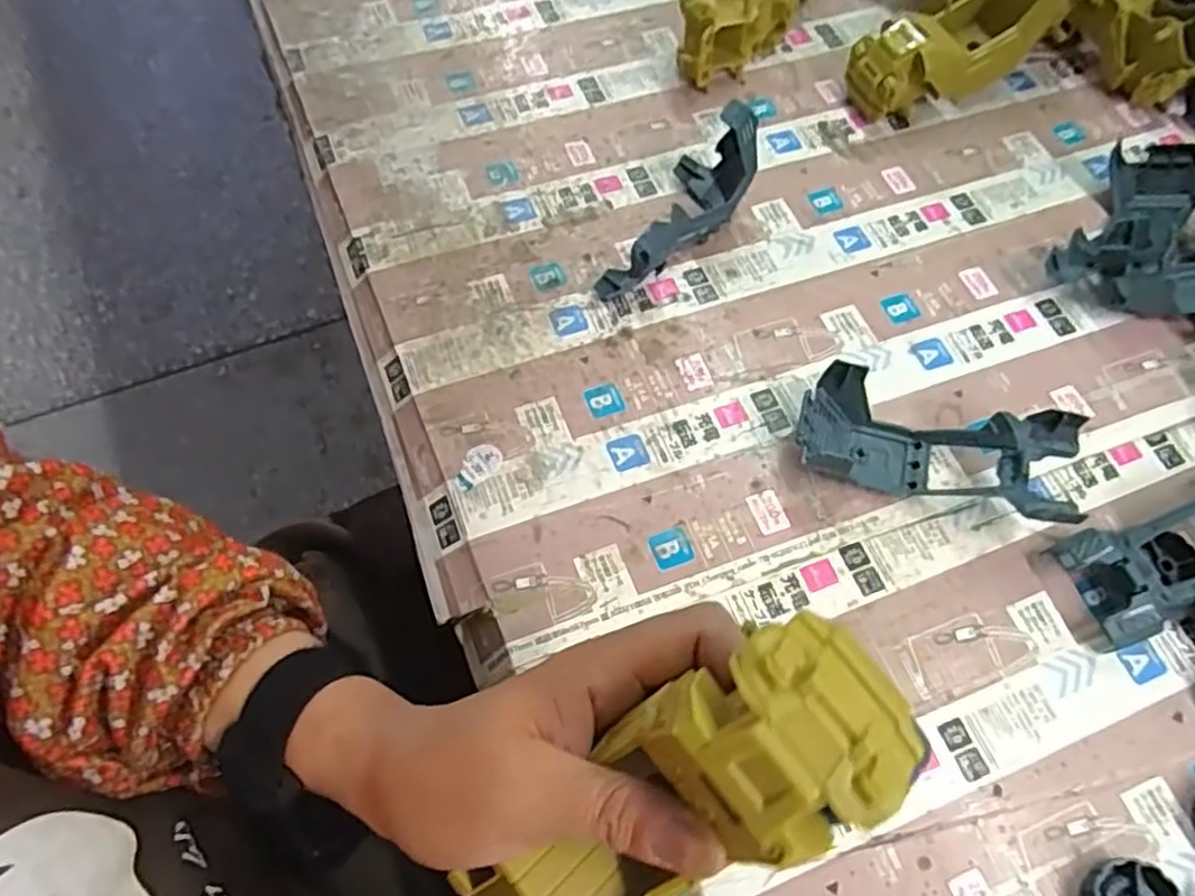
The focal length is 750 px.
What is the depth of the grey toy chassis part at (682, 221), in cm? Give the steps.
Opposite edges: (746, 102), (608, 304)
Physical size ≈ 14.5 cm
Size in the image = √((746 - 608)² + (304 - 102)²) = 245 px
Distance = focal length · physical size / size in the image = 750 · 14.5 / 245 = 44.4 cm
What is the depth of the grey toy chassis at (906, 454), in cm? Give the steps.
Opposite edges: (798, 448), (1086, 514)
Physical size ≈ 15.3 cm
Size in the image = √((1086 - 798)² + (514 - 448)²) = 295 px
Distance = focal length · physical size / size in the image = 750 · 15.3 / 295 = 38.9 cm
